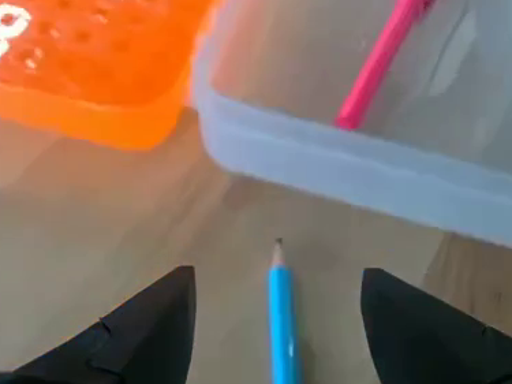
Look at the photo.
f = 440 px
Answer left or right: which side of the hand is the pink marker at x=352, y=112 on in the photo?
Right.
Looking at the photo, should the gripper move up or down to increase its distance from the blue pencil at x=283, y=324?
Up.
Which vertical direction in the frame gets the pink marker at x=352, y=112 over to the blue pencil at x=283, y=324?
Down.
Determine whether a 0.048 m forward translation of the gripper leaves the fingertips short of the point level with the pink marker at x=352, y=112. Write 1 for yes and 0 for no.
1
